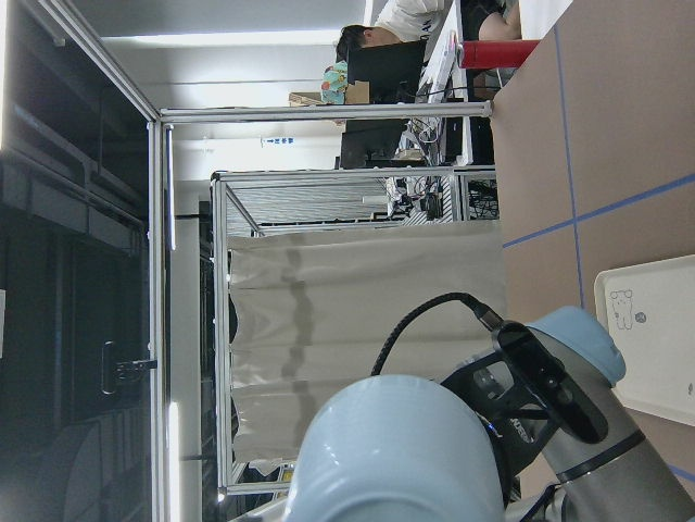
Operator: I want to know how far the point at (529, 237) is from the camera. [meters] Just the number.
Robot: 1.18
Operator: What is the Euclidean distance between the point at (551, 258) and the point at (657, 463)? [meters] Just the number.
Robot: 0.74
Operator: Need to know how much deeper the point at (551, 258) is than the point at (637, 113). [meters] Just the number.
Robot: 0.31
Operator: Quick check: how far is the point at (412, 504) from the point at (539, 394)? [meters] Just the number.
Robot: 0.14
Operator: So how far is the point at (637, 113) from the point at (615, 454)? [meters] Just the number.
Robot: 0.58
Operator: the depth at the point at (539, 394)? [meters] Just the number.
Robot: 0.35
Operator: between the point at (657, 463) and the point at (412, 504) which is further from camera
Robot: point at (657, 463)
